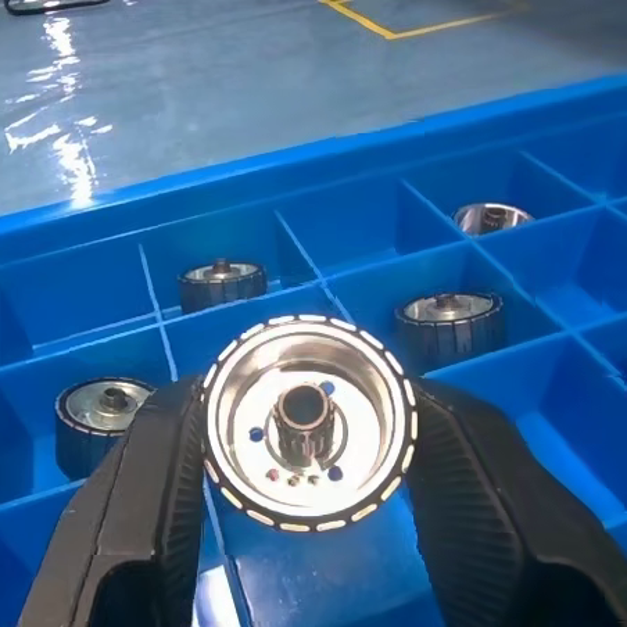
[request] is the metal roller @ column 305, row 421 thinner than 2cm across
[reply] No.
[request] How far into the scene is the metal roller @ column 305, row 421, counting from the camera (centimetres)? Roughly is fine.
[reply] 9cm.
